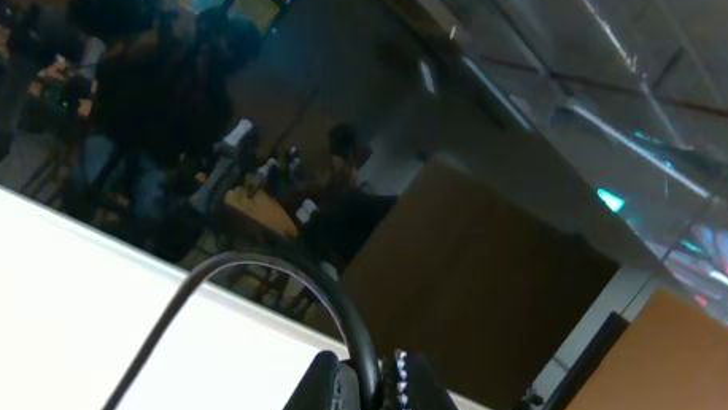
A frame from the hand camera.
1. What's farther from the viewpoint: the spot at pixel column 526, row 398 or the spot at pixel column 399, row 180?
The spot at pixel column 399, row 180.
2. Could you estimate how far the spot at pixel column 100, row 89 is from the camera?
109 centimetres.
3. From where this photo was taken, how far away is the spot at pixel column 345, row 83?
137 centimetres.
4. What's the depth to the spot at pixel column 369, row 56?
139 centimetres.
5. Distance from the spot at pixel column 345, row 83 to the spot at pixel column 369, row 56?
10 centimetres.
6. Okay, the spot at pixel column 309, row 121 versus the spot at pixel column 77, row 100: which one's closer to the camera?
The spot at pixel column 77, row 100.
